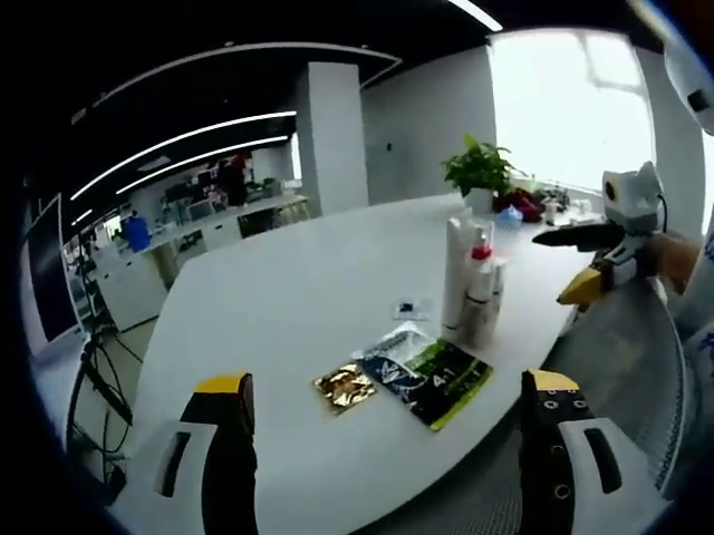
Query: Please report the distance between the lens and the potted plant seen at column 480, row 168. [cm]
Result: 91.5 cm
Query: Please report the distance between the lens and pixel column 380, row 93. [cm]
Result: 272.3 cm
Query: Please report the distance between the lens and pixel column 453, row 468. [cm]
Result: 16.2 cm
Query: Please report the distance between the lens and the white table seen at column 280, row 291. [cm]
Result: 51.0 cm
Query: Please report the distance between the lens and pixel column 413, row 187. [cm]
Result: 297.8 cm
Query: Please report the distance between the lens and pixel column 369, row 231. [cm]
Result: 87.4 cm
